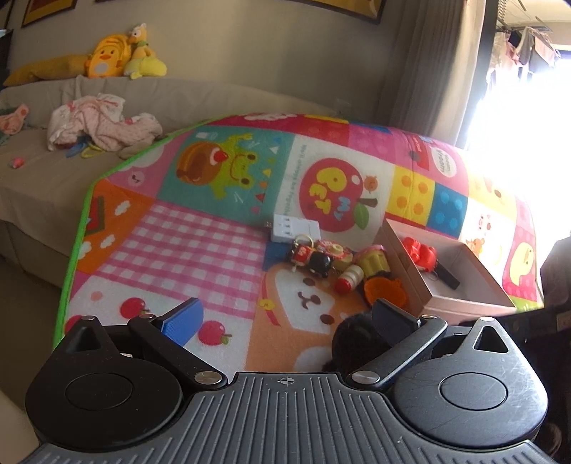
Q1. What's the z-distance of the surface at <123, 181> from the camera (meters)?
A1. 0.400m

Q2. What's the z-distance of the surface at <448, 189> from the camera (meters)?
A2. 0.486m

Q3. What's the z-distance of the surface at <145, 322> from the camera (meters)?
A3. 0.088m

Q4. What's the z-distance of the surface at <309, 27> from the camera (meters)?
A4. 0.979m

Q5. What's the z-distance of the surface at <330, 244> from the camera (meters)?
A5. 0.405m

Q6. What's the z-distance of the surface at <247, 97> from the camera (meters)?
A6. 0.963m

